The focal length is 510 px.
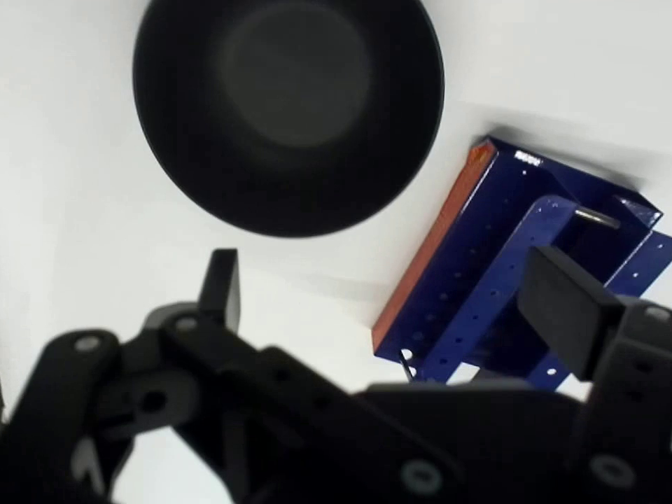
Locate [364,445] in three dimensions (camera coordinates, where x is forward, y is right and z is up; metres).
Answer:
(0.074, 0.004, -0.028)

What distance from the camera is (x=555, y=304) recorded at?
150 millimetres

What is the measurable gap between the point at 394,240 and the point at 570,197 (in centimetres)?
13.2

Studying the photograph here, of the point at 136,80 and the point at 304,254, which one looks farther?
the point at 304,254

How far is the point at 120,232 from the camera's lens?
434 mm

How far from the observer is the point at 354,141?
1.224 ft

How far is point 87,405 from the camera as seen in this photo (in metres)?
0.09

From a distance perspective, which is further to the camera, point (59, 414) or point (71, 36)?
point (71, 36)

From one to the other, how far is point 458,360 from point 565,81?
220mm

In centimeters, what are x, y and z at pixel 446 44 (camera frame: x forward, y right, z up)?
(36.2, 7.6, 14.4)

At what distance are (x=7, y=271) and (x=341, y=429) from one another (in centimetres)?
49.2

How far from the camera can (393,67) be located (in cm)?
34.5

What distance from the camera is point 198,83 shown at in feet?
1.14

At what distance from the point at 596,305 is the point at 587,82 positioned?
0.985 feet

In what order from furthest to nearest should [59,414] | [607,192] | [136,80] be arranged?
1. [607,192]
2. [136,80]
3. [59,414]

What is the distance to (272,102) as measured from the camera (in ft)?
1.21

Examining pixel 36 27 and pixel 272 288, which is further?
pixel 272 288

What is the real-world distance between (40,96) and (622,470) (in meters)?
0.43

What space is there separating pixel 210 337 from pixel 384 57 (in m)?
0.29

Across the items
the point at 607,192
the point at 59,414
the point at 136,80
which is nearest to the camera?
the point at 59,414

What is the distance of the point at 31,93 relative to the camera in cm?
37.7

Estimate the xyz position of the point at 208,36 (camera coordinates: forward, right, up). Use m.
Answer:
(0.337, -0.085, 0.143)

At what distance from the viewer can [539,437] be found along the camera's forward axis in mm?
86
